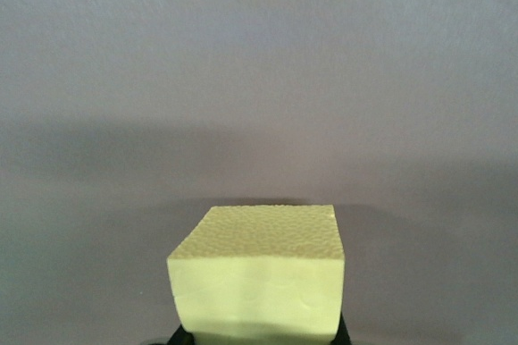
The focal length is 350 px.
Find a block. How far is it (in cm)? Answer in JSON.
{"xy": [256, 272], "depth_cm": 11.4}
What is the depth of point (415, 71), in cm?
17.1
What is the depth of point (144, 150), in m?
0.194
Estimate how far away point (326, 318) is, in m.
0.119
